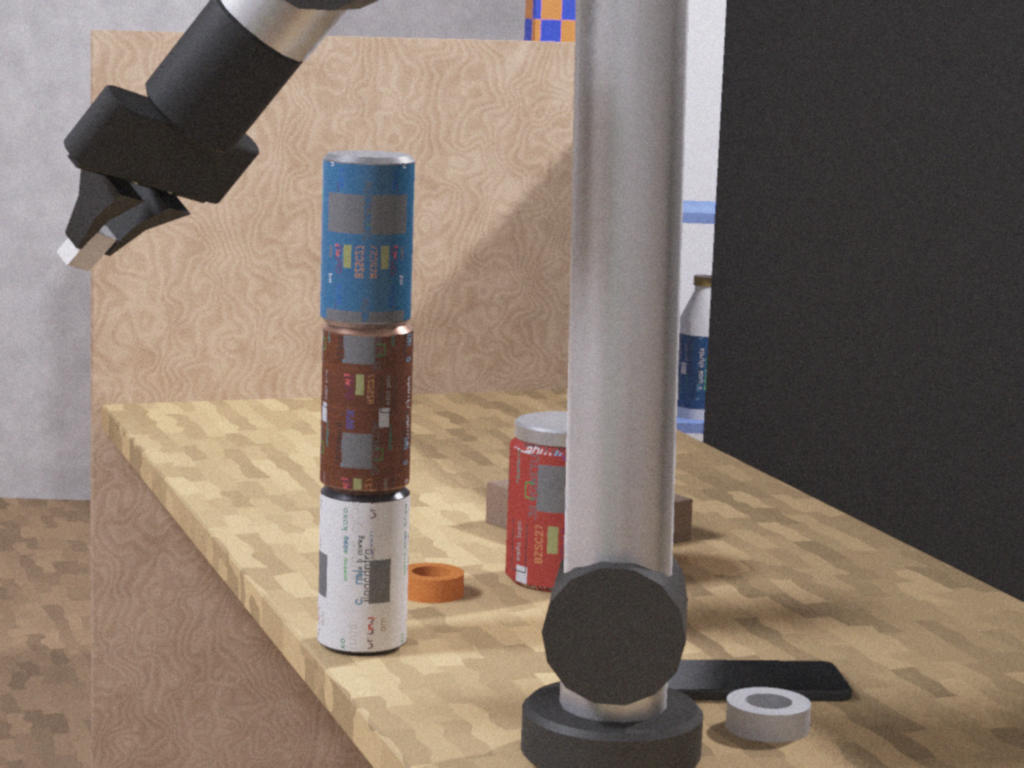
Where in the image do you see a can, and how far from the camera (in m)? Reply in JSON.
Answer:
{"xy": [363, 572], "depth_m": 1.559}

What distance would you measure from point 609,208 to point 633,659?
0.915ft

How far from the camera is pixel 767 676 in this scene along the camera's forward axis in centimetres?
153.6

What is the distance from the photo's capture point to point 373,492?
5.082 feet

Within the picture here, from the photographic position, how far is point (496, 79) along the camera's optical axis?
2535 mm

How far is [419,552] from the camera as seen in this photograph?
73.45 inches

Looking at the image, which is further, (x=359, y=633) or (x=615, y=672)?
(x=359, y=633)

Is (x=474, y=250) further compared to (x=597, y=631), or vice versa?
(x=474, y=250)

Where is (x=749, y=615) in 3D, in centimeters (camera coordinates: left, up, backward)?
(-19.0, -18.5, -171.3)

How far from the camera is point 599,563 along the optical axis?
1331 millimetres

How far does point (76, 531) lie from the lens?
4.604 m

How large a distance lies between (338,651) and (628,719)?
30.1cm

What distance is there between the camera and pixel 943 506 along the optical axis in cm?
219.8

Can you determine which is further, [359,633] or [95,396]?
[95,396]

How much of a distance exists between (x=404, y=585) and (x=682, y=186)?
0.421 meters

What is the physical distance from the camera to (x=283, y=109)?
2.454m

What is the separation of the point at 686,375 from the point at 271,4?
178.1cm

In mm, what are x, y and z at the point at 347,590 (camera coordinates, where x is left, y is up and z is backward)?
(120, -150, -1562)
